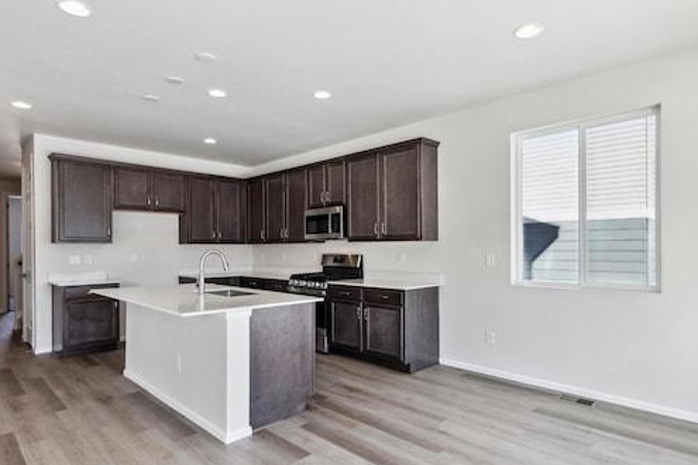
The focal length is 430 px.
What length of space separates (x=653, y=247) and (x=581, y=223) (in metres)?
0.56

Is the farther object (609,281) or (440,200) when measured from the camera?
(440,200)

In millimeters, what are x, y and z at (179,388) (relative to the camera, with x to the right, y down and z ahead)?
(-1284, 1188, 3249)

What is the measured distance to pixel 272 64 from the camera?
3242 millimetres

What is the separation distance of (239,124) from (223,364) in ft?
9.39

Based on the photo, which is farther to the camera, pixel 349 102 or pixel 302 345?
pixel 349 102

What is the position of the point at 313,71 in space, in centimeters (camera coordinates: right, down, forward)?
(-27, -122, 337)

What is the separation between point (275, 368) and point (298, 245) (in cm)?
339

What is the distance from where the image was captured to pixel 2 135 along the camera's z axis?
5.25 m

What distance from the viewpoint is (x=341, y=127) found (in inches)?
194

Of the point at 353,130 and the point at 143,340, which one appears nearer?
the point at 143,340

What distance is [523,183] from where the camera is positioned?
3.98 m

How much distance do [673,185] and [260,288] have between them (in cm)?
486

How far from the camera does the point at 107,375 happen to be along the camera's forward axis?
13.5ft

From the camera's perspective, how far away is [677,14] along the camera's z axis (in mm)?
2591

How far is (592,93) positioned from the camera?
11.4ft

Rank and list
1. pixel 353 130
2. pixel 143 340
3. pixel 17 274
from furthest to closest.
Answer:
pixel 17 274
pixel 353 130
pixel 143 340

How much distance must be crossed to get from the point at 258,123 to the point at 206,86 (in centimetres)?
107

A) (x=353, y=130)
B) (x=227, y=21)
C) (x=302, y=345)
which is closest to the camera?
(x=227, y=21)

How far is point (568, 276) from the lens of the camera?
367 centimetres

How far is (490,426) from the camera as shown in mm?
2882

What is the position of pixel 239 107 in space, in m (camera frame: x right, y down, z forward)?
(-1.04, -1.18, 4.21)

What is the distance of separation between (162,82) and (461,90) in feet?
8.14
